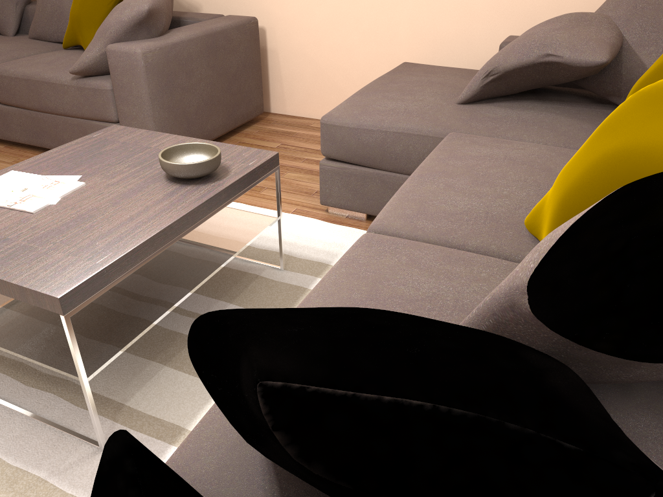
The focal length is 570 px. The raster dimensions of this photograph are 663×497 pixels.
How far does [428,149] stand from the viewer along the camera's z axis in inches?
103

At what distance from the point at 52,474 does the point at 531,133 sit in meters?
2.17

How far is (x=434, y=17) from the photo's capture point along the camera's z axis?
3.76m

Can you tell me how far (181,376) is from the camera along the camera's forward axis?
1969mm

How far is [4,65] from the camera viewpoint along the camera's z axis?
3.67 meters

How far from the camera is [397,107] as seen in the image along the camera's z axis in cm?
278

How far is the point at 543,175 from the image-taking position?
79.6 inches

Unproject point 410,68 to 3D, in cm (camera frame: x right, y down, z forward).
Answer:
(48, -110, 350)

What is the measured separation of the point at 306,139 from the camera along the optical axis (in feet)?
13.4

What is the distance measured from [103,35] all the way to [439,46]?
210 centimetres

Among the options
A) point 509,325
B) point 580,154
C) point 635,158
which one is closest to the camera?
point 509,325

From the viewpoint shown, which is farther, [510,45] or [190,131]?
[190,131]

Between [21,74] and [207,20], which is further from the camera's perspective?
[207,20]

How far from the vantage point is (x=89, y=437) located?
68.5 inches

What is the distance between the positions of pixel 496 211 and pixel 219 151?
99 cm

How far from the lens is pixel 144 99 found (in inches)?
128

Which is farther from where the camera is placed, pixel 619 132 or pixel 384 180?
pixel 384 180

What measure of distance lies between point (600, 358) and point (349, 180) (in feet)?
6.84

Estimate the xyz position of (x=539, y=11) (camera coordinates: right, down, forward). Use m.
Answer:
(1.26, -1.44, 3.49)

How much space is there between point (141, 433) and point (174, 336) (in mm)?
464

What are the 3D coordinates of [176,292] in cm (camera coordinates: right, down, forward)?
(-53, 15, 195)

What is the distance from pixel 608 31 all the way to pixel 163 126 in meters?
2.39

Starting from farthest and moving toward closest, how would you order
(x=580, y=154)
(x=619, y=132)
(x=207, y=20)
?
(x=207, y=20) > (x=580, y=154) > (x=619, y=132)
